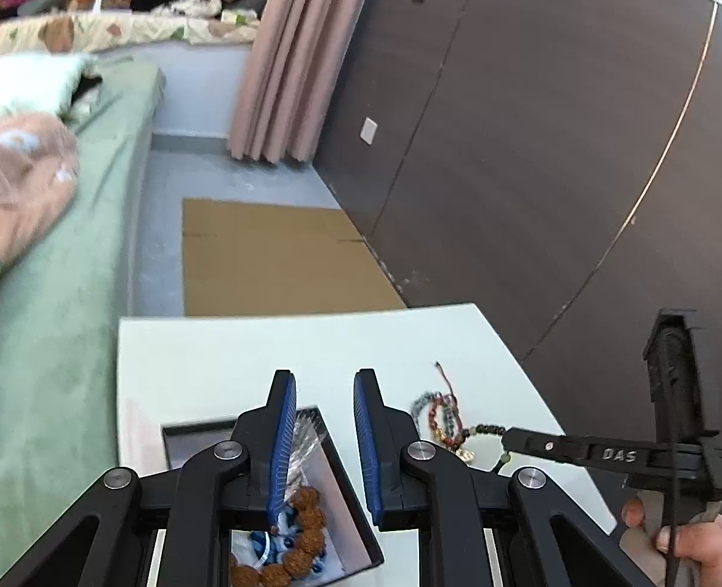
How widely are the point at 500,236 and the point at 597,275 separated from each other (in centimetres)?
28.5

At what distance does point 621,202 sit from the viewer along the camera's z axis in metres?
0.587

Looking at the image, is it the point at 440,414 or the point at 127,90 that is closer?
the point at 440,414

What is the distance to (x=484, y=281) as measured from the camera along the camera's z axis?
3.033ft

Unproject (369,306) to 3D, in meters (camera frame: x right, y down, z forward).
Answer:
(0.028, 0.042, 1.149)

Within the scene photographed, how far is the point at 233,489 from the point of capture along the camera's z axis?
6.5 centimetres

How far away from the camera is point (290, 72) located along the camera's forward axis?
132.3 centimetres

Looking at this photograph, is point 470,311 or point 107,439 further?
point 470,311

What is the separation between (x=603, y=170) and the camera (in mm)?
614

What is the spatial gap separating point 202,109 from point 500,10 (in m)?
1.311

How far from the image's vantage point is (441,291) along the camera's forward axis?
41.92 inches

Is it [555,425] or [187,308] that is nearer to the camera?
[555,425]

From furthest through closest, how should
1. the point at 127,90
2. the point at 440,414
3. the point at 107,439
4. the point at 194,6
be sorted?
the point at 194,6, the point at 127,90, the point at 440,414, the point at 107,439

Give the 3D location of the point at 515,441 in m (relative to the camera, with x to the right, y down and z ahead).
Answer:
(0.115, 0.108, 0.238)

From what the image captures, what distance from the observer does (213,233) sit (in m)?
1.149

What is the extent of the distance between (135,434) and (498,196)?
0.902 m

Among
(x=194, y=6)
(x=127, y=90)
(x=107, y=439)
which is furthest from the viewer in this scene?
(x=194, y=6)

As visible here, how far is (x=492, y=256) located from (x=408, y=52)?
2.680 ft

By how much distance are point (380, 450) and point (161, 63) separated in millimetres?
1705

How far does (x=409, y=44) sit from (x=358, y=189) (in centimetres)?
62.4

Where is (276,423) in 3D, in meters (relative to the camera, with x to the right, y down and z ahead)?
(-0.020, 0.032, 0.085)

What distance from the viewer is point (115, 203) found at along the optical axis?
0.423m

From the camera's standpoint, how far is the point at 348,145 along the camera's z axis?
4.935 feet
